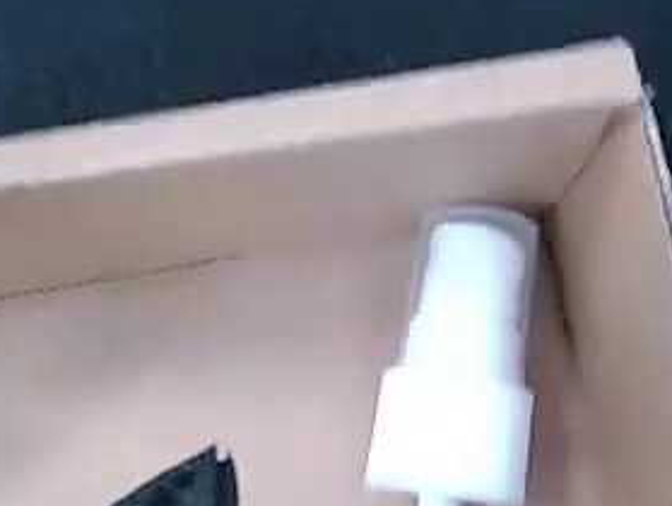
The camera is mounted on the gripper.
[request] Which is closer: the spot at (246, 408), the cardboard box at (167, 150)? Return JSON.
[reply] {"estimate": "cardboard box at (167, 150)"}
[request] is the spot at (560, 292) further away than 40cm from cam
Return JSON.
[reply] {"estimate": false}
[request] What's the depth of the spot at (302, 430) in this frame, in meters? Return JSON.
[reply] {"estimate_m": 0.170}
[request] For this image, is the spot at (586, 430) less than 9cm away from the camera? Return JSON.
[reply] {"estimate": false}
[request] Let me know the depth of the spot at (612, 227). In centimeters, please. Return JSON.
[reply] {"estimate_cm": 15.6}
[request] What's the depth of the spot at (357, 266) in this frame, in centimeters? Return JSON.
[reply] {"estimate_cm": 17.5}
